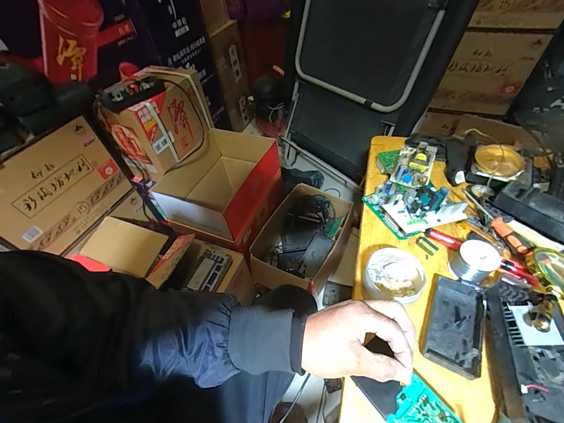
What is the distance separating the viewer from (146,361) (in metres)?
0.296

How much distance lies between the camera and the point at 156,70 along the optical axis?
2.887 ft

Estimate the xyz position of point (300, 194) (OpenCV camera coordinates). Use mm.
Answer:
(74, -68, 1067)

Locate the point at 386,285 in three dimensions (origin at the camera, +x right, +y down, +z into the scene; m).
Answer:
(0.164, 0.116, 0.415)

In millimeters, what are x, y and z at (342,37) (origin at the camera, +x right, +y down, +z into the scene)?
(193, -558, 849)

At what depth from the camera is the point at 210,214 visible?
2.578ft

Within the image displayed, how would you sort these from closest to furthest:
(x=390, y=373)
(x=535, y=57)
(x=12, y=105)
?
(x=390, y=373)
(x=12, y=105)
(x=535, y=57)

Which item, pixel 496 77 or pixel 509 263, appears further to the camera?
pixel 496 77

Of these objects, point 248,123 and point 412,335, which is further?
point 248,123

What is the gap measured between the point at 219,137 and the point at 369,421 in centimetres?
92.9

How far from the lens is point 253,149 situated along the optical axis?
1040mm

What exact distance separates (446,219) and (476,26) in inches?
33.39

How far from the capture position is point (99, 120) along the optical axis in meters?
0.804

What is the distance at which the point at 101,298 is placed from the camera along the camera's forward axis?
28.7 cm

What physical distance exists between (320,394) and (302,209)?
61.2 cm

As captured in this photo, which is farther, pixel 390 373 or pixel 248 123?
pixel 248 123

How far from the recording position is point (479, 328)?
36.9 cm

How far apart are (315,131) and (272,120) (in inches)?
14.47

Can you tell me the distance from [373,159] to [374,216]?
0.594ft

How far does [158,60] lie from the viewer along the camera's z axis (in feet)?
3.061

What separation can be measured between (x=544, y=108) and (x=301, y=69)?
2.989ft

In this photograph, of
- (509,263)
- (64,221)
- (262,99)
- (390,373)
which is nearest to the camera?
(390,373)

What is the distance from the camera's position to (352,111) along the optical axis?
0.944 meters
